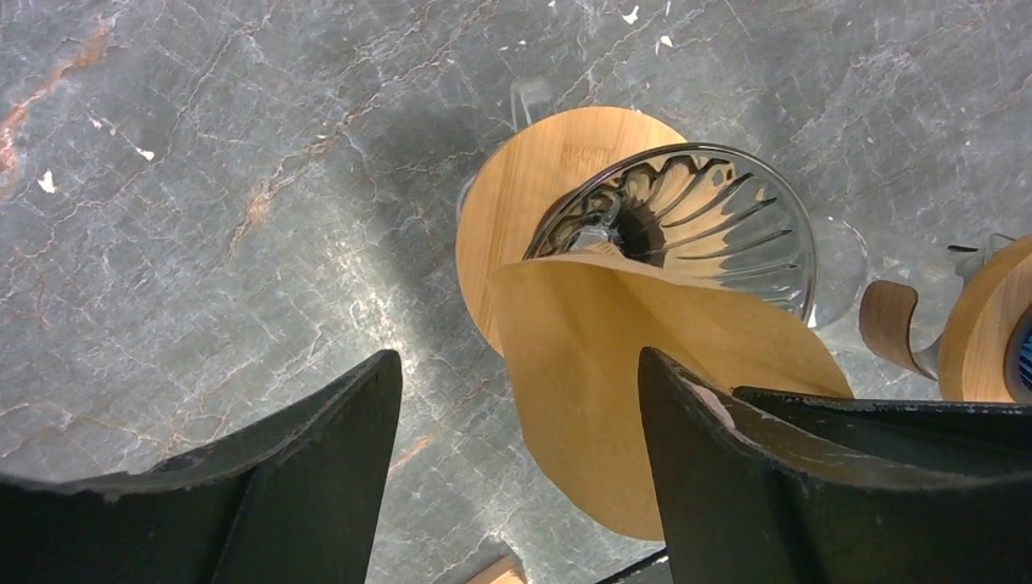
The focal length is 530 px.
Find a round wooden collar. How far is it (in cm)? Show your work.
Pixel: (585, 139)
Endpoints: (462, 294), (622, 108)
Span in the image = sqrt((622 - 462)^2 + (294 - 108)^2) = 245 px
Physical span: about 9.9 cm
Distance = focal length * physical span / span in the image = 530 * 9.9 / 245 = 21.4 cm
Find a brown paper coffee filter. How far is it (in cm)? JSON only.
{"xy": [589, 307], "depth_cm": 16.3}
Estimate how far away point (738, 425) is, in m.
0.090
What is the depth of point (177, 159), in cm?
26.7
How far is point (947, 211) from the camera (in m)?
0.370
